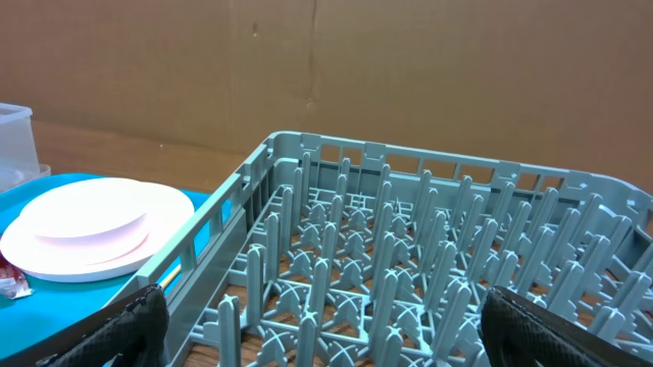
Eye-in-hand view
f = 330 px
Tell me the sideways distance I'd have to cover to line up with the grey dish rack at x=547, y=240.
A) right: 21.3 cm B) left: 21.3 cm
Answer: A)
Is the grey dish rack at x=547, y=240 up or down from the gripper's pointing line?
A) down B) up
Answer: A)
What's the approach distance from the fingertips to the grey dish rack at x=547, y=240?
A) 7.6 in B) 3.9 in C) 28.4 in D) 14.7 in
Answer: A)
